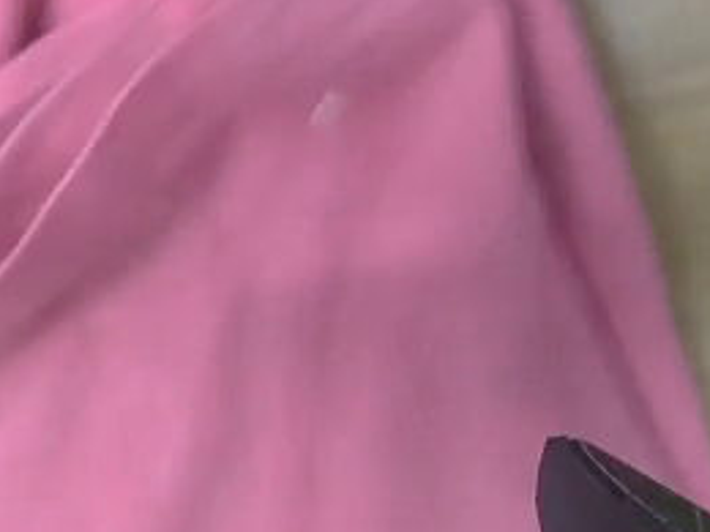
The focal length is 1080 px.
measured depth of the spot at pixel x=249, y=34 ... 0.206 m
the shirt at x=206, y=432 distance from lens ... 0.231 m
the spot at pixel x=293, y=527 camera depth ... 0.230 m
